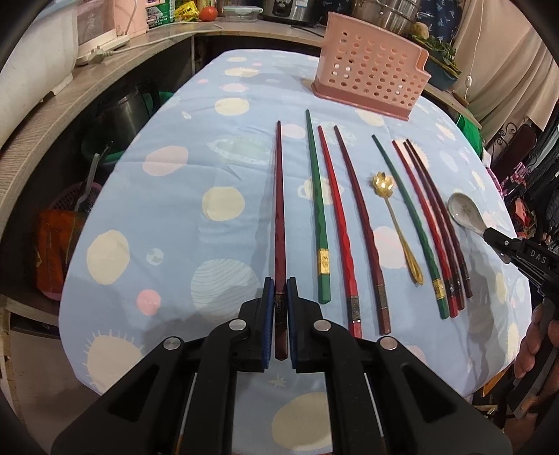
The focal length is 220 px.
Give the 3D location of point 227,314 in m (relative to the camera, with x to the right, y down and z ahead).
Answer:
(-0.034, 0.057, 0.130)

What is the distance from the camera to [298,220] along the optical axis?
173 mm

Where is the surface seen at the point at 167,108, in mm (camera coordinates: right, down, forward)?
(-154, -162, 232)

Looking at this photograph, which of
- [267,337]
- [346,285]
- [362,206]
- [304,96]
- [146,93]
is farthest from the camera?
[146,93]

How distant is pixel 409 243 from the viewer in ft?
0.589

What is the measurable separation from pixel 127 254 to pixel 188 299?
64mm

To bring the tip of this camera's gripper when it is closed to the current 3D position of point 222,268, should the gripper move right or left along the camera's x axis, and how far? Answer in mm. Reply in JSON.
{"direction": "left", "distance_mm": 40}

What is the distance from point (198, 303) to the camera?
130 millimetres

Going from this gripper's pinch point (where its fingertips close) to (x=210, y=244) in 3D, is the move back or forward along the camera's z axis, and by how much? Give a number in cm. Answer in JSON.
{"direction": "forward", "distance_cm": 2.1}

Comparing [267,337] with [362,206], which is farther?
[362,206]

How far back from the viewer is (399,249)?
17.5 cm

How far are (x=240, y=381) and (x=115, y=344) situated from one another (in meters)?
0.094

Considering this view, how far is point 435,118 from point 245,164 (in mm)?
506

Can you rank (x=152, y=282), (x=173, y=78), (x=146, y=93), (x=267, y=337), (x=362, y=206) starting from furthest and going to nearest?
(x=173, y=78) → (x=146, y=93) → (x=362, y=206) → (x=152, y=282) → (x=267, y=337)

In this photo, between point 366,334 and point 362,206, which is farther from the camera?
point 362,206

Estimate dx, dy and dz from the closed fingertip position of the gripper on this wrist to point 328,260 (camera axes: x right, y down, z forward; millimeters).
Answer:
(37, -9, 27)

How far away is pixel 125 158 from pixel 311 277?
22.5 centimetres

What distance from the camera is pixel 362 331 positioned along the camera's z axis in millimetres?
135

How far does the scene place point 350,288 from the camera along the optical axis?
0.486ft

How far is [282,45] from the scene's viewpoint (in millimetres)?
471

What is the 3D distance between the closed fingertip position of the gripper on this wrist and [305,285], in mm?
26

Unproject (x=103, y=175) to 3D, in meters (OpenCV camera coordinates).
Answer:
(-0.465, -0.136, 0.410)

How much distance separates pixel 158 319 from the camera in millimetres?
119

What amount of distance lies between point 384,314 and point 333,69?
320 mm

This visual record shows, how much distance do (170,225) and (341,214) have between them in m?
0.141

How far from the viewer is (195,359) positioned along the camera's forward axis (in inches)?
2.50
